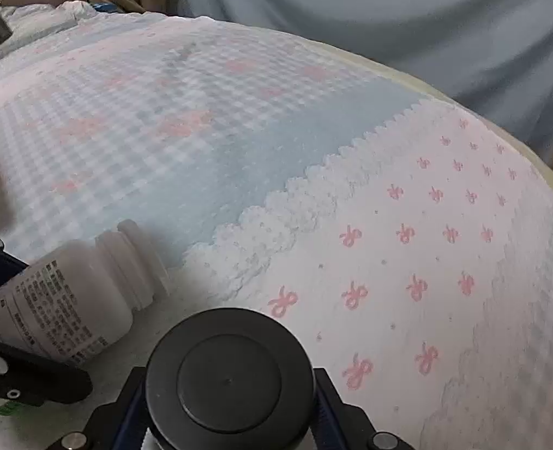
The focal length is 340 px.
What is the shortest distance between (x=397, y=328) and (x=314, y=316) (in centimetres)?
4.1

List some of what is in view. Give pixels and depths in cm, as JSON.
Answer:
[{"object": "black lid", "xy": [228, 390], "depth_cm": 8.3}, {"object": "quilted cloth", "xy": [389, 164], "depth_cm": 23.8}]

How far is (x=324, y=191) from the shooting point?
207 mm

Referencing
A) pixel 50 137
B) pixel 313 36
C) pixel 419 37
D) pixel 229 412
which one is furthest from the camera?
pixel 313 36

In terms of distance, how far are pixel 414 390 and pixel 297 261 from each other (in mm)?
83

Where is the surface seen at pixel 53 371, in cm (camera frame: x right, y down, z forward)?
(-7.7, 4.8, 8.9)

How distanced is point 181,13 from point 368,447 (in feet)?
4.052

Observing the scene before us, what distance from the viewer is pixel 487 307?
159 mm

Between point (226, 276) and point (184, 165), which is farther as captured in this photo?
point (184, 165)

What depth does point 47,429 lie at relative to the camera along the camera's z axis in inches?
3.67

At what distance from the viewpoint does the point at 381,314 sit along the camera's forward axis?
0.150 metres

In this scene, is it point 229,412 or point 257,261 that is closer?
point 229,412

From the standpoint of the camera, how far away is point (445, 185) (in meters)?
0.231

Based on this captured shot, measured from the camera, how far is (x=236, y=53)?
0.389m

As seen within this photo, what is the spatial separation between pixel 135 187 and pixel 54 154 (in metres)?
0.096

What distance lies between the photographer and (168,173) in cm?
20.6

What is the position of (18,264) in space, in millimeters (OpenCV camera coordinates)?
(-110, 12, 113)

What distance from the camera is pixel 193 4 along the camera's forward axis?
89.6 centimetres
